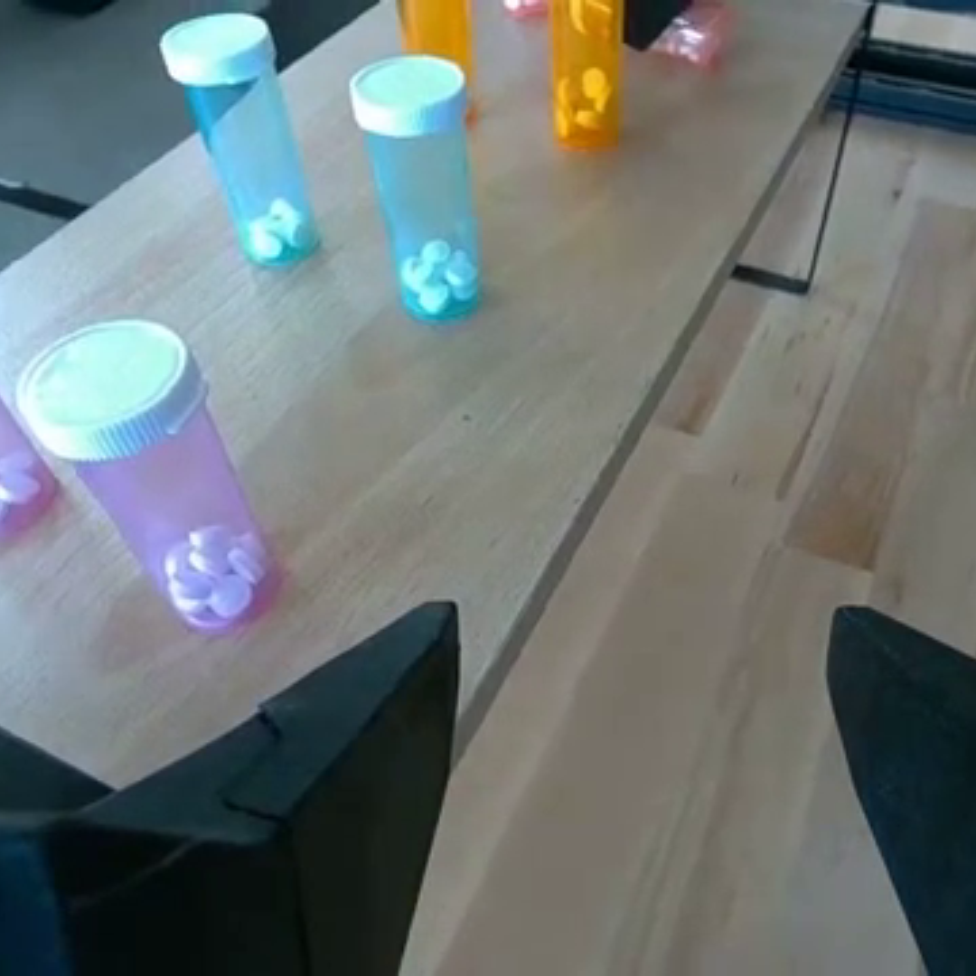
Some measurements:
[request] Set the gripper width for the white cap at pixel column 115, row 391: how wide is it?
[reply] 2.6 cm.
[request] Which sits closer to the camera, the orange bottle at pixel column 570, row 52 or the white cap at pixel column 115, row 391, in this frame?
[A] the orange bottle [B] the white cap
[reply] [B]
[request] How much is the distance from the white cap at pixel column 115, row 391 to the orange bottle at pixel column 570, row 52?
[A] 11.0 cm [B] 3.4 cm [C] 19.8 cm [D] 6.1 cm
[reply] [C]
